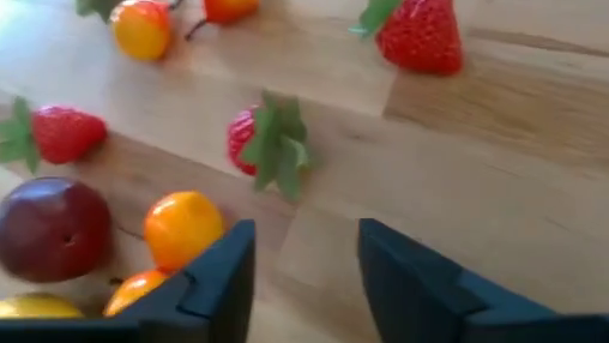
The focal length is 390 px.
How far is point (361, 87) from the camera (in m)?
0.170
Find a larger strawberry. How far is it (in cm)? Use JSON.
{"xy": [418, 24], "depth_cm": 14.2}
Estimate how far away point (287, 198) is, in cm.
16.5
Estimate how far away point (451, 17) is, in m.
0.141
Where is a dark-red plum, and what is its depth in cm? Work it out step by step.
Pixel: (48, 228)
Edge pixels: (50, 177), (50, 282)
Apparent size = 282 - 177 = 105 px
True size ≈ 4.4 cm
Depth = focal length · true size / apparent size = 390 · 4.4 / 105 = 16.3 cm
